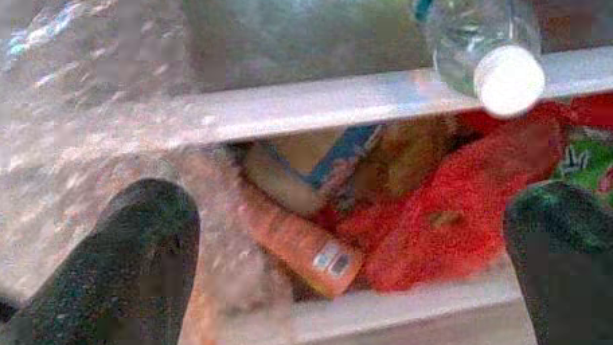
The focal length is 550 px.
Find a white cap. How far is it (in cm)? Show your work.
Pixel: (507, 75)
Edges: (490, 53), (527, 109)
Span in the image = √((527 − 490)² + (109 − 53)²) = 67 px
Real span ≈ 3.1 cm
Distance = focal length × real span ÷ span in the image = 550 × 3.1 ÷ 67 = 25.4 cm
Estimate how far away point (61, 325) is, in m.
0.06
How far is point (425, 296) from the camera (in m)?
0.44
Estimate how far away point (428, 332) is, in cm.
46.8
